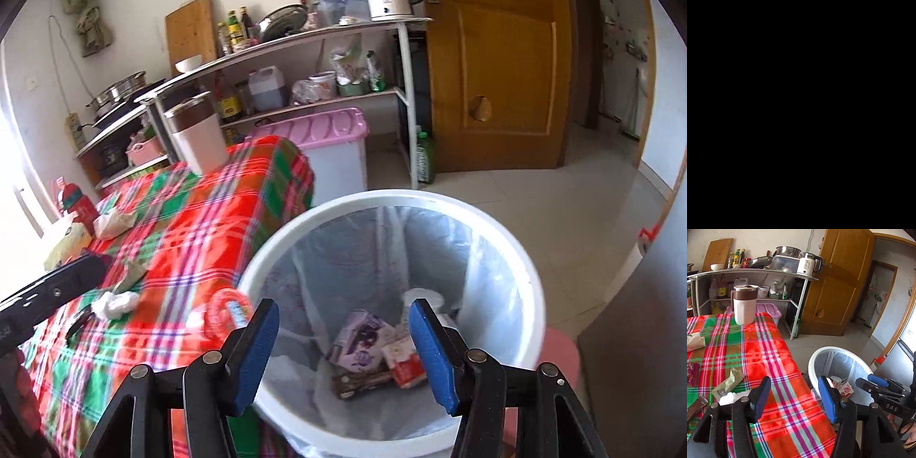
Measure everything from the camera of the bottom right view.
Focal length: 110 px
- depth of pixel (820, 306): 124.1 cm.
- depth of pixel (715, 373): 17.1 cm.
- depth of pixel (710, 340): 23.7 cm.
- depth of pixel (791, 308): 129.1 cm.
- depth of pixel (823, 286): 108.0 cm.
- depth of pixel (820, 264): 78.6 cm.
